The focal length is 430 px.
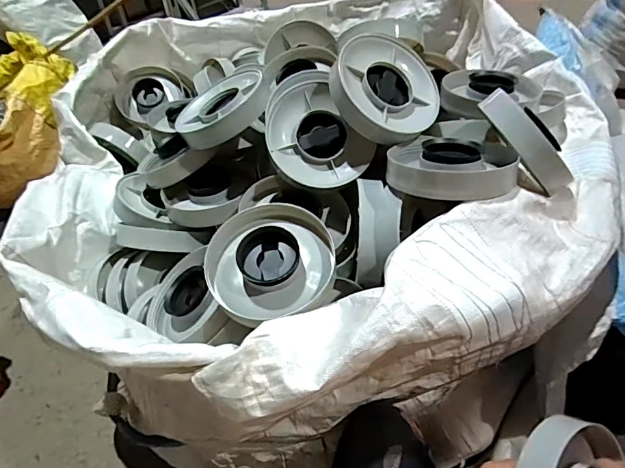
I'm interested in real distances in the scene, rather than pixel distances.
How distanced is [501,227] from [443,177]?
8.8 centimetres

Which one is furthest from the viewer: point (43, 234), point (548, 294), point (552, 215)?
point (43, 234)

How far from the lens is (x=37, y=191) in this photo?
30.21 inches

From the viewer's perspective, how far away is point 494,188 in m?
0.518

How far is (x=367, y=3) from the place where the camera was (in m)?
1.380

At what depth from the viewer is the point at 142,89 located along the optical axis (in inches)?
42.24

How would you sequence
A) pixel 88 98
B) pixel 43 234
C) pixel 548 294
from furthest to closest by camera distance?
pixel 88 98 → pixel 43 234 → pixel 548 294

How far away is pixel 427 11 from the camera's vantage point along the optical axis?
1.269 m

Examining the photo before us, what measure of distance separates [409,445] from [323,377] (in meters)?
0.160

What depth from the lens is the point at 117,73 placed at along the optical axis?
1.098 metres

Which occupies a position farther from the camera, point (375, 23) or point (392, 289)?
point (375, 23)

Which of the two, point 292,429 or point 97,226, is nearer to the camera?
point 292,429

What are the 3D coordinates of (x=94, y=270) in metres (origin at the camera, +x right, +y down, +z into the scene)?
(-0.364, 0.061, 0.725)

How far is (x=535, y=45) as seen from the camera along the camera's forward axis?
96.7 centimetres

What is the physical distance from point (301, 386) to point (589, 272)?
1.189 ft

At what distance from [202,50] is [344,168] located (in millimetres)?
875

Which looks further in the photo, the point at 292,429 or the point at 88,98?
the point at 88,98

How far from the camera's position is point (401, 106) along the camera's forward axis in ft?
1.998

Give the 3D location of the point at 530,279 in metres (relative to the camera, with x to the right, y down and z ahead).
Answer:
(0.236, 0.049, 0.466)

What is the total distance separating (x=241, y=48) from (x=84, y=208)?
2.652 ft

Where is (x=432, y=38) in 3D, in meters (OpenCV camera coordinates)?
(0.355, -0.576, 1.297)

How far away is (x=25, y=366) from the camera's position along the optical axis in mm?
1155

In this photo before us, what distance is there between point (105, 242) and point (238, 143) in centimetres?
28.8
